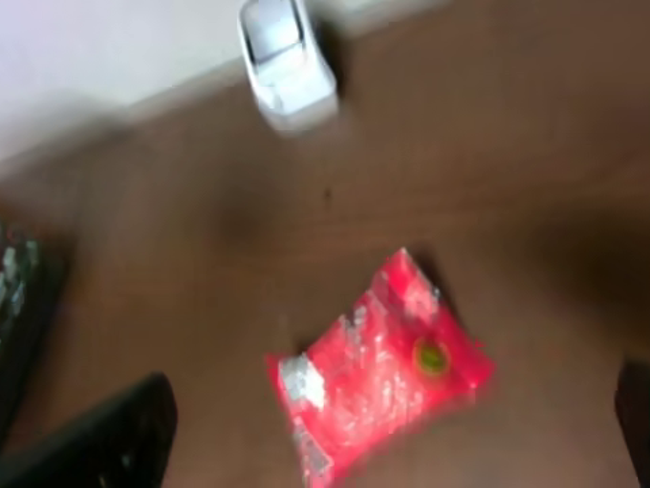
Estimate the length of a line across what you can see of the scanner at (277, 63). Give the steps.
True span ≈ 8.5 cm
Endpoints: (248, 74), (320, 48)
Span in pixels = √((320 − 248)² + (74 − 48)²) = 77 px
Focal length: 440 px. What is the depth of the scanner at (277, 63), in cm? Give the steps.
Distance from the camera = focal length × true span / span in pixels = 440 × 8.5 / 77 = 48.6 cm
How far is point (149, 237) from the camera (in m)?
0.538
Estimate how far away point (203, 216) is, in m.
0.512
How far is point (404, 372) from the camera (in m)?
0.301
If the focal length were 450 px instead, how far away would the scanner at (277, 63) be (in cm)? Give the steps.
Distance from the camera = focal length × true span / span in pixels = 450 × 8.5 / 77 = 49.7 cm
